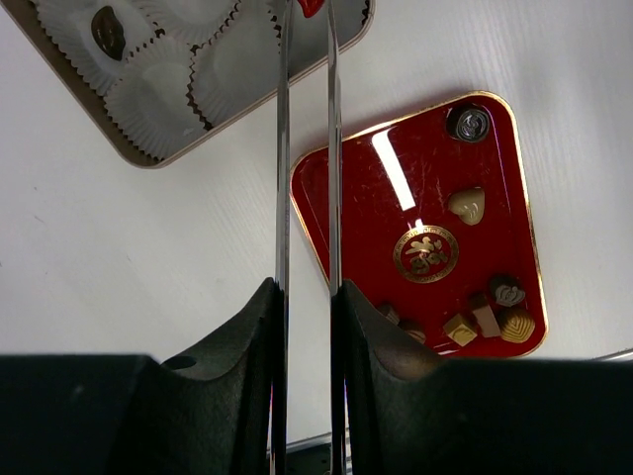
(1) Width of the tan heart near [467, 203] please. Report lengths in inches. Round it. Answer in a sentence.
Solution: The width of the tan heart near [467, 203] is 1 inch.
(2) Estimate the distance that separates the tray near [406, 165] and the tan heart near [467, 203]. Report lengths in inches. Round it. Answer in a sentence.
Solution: In the real scene, the tray near [406, 165] and the tan heart near [467, 203] are separated by 2 inches, point to point.
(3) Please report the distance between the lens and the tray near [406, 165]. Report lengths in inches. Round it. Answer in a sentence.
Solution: Measured from the camera, the tray near [406, 165] is 12 inches away.
